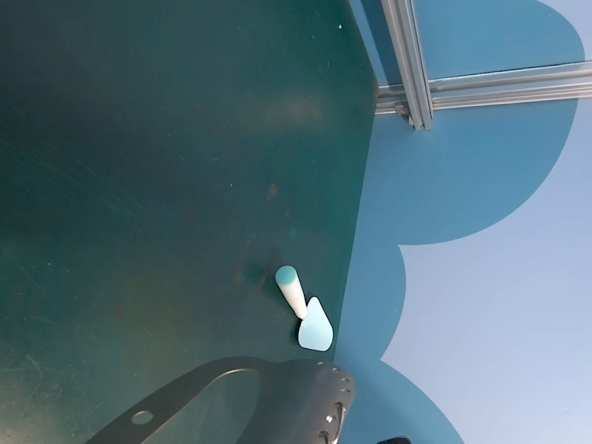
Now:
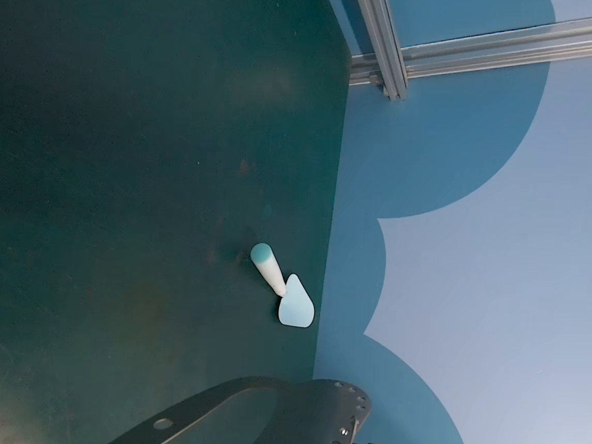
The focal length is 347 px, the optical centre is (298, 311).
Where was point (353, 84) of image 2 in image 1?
[379, 113]
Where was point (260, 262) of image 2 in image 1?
[285, 285]
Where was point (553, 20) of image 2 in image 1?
[582, 59]
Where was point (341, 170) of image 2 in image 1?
[363, 195]
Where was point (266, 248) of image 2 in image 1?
[291, 271]
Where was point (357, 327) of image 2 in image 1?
[374, 352]
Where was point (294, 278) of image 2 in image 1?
[315, 301]
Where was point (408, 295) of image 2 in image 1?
[428, 323]
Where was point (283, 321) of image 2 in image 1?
[302, 344]
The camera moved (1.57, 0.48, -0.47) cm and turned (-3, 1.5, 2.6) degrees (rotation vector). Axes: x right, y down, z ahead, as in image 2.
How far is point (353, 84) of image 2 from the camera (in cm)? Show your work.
Match in image 1: (379, 113)
Lens distortion: small, but non-square pixels can throw off triangulation
Estimated depth ≈ 66.0 cm
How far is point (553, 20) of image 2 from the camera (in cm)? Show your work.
Match in image 1: (582, 59)
Lens distortion: small, but non-square pixels can throw off triangulation
Estimated depth ≈ 51.5 cm
